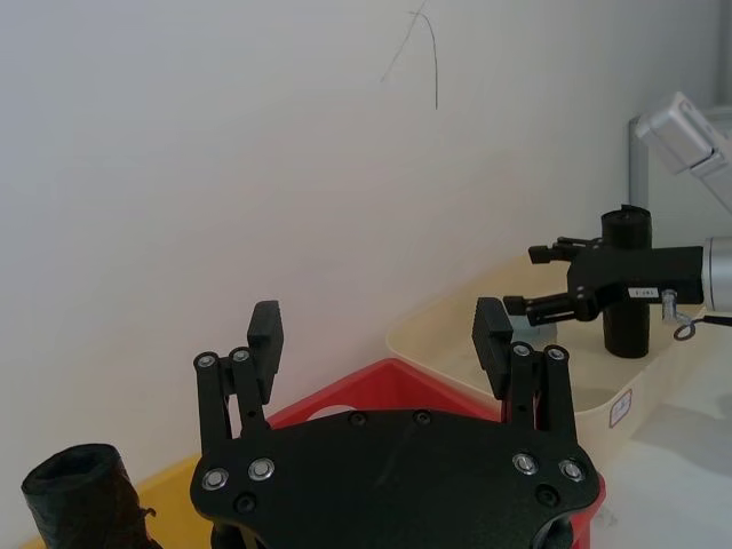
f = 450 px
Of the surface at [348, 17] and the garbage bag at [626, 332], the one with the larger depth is the garbage bag at [626, 332].
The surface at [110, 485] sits 10.0 inches from the camera.
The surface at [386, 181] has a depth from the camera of 18.8 inches.
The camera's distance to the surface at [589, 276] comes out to 14.7 inches.
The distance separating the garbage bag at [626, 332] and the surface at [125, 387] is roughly 19.6 inches.
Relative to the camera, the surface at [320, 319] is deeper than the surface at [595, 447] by 4.8 inches.
